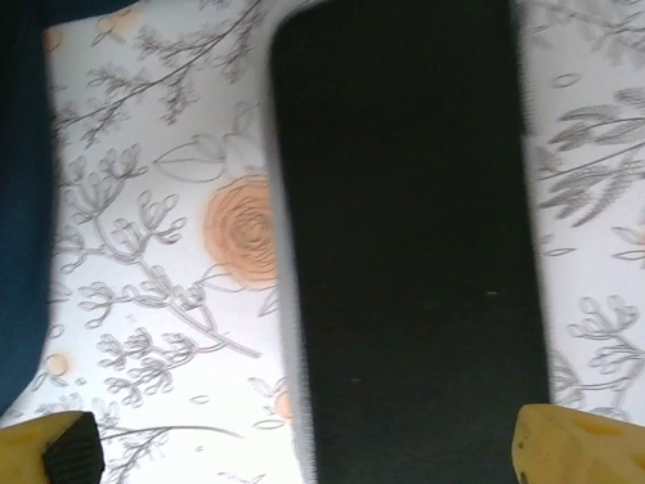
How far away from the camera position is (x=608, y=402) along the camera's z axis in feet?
0.58

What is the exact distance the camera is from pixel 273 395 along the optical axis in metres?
0.18

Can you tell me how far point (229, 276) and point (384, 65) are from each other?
89 millimetres

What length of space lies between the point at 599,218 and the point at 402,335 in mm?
78

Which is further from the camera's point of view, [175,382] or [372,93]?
[175,382]

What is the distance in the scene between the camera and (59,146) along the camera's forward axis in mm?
181

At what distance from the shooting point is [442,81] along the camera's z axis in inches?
5.86

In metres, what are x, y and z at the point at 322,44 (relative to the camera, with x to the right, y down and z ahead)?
(0.000, -0.059, 0.151)

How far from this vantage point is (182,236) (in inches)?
7.16

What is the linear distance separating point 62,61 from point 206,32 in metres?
0.06

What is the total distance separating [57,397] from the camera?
0.629ft

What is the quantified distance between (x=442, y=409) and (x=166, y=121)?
136 mm

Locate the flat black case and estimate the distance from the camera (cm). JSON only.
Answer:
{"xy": [406, 241], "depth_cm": 15.6}

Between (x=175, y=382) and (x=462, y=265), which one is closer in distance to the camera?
(x=462, y=265)

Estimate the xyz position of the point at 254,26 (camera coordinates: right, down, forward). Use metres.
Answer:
(-0.024, -0.075, 0.172)

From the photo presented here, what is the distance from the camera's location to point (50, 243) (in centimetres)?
18.5

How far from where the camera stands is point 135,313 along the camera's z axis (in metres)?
0.19
